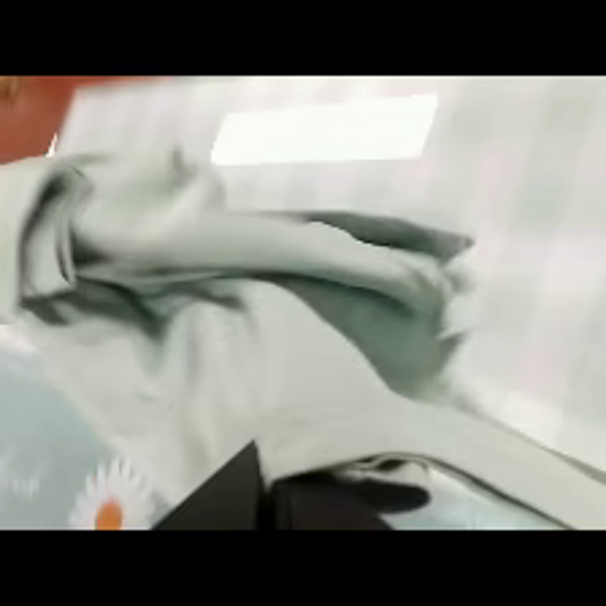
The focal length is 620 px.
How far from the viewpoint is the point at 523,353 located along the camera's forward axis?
461 millimetres

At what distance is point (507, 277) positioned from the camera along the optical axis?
19.08 inches

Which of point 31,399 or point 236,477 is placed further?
point 31,399

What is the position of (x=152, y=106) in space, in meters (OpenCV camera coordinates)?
(-0.143, -0.301, 0.809)

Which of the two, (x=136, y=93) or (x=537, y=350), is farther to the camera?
(x=136, y=93)

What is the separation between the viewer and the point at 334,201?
1.968ft

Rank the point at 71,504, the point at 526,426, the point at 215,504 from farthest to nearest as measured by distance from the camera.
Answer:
1. the point at 71,504
2. the point at 526,426
3. the point at 215,504

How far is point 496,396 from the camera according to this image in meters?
0.46

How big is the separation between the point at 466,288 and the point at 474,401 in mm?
94

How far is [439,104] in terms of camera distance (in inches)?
22.29

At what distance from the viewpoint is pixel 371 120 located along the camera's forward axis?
1.977 ft

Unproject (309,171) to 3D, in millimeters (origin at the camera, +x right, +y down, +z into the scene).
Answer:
(48, -168, 628)

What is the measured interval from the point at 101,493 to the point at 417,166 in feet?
1.48

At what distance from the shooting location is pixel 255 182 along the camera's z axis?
665mm

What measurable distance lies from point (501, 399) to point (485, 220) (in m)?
0.15

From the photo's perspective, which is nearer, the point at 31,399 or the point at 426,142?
the point at 426,142

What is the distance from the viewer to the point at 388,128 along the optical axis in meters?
0.59

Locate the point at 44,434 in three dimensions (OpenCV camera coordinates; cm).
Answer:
(-25.5, 11.3, 72.7)

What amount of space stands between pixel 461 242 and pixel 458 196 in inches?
1.72

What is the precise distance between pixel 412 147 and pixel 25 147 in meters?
0.56

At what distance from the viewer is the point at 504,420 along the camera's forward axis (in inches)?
17.78

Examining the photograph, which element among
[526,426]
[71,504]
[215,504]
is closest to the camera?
[215,504]

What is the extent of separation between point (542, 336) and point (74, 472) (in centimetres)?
49.0
